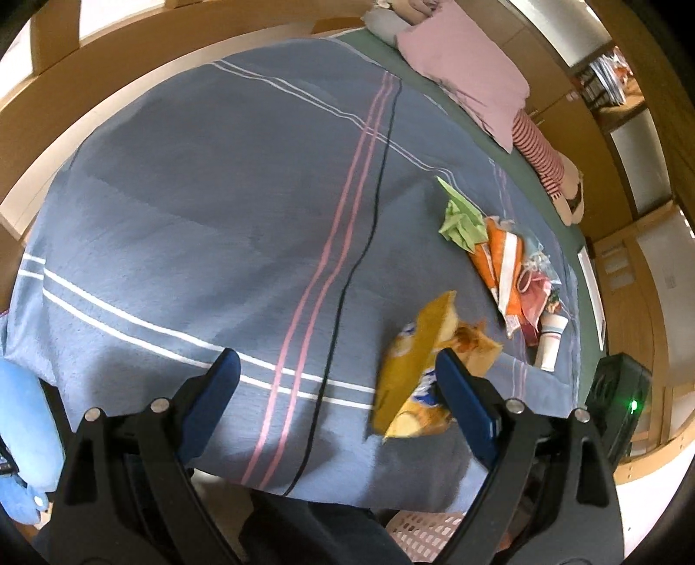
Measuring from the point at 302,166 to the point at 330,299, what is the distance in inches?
5.05

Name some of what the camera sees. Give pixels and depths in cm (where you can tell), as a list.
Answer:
- bag (416,370): 16.8 cm
- blue blanket (216,208): 18.2 cm
- basket (429,527)

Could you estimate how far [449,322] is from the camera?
0.17m

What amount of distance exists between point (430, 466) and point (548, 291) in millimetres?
280

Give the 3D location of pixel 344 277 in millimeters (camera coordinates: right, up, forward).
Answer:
(6, 2, 217)

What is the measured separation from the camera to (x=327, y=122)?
27.4 cm

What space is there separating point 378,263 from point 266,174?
0.13m

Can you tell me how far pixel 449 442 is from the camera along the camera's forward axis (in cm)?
21.5

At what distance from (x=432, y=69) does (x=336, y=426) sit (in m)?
0.81

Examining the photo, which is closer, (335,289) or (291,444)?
(291,444)

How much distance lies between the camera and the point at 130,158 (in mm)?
155

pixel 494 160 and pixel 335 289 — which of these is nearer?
pixel 335 289

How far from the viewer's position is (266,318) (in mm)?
176

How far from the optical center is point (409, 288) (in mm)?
247

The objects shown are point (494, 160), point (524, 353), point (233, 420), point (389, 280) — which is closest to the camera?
point (233, 420)

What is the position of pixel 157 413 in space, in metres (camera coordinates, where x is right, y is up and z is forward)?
(-0.057, -0.042, 0.062)

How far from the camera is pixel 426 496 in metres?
0.18

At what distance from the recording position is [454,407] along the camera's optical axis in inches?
3.46
